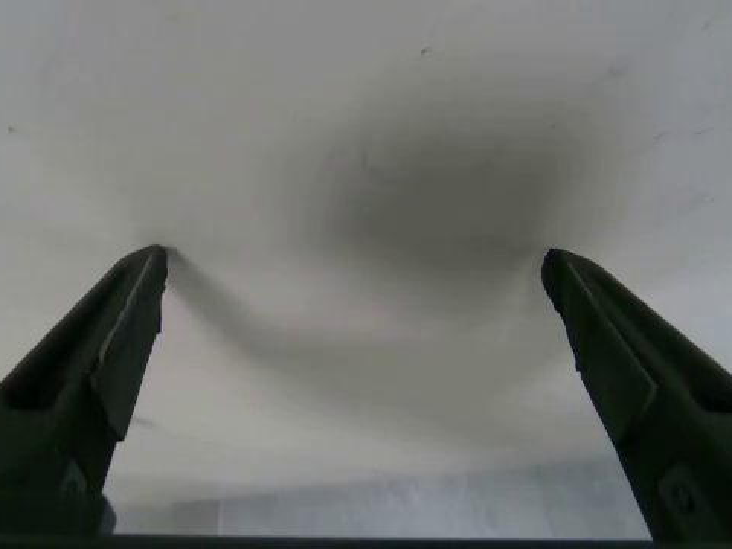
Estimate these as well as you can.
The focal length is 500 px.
Which has the lower depth value, the surface at column 719, row 206 or the surface at column 479, row 360?
the surface at column 719, row 206
Distance from the surface at column 441, row 382 to the surface at column 706, row 226, in mm?
about 119 mm
Please give distance of the surface at column 662, row 205 from the surface at column 479, row 360. In mm, please.
about 97 mm
